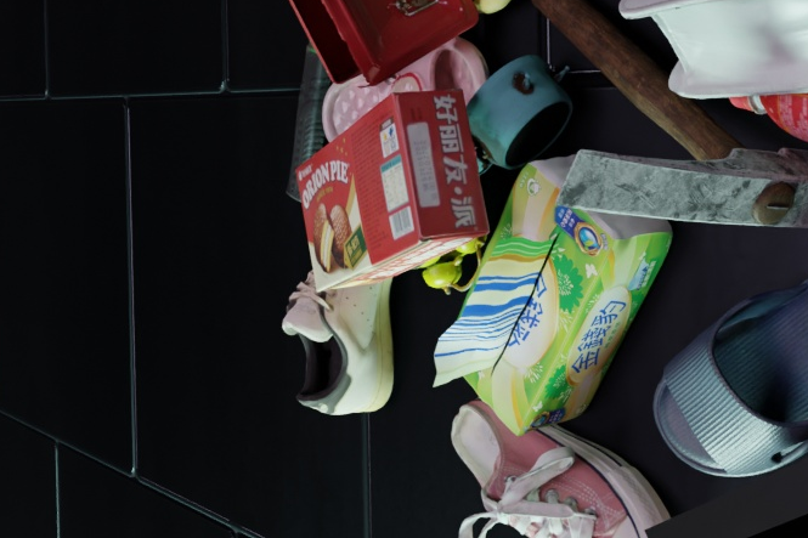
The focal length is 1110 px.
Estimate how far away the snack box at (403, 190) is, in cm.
89.6
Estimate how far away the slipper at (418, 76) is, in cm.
99.3
